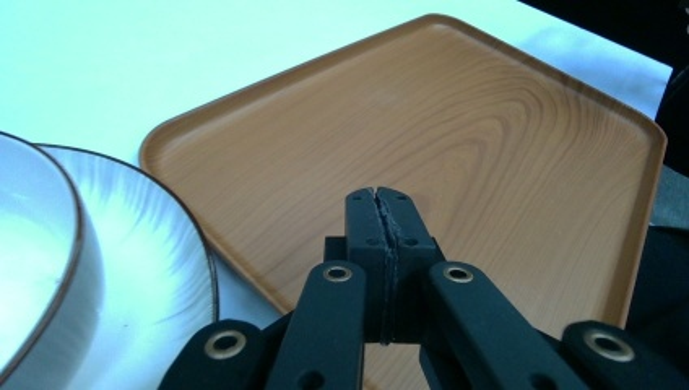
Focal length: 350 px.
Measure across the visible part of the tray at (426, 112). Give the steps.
Real size ~ 36.2 cm
Opposite edges: (144, 143), (654, 189)
Size in the image = sqrt((654 - 144)**2 + (189 - 143)**2) = 512 px
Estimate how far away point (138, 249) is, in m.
0.164
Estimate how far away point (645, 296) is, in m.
0.310
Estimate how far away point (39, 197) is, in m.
0.113
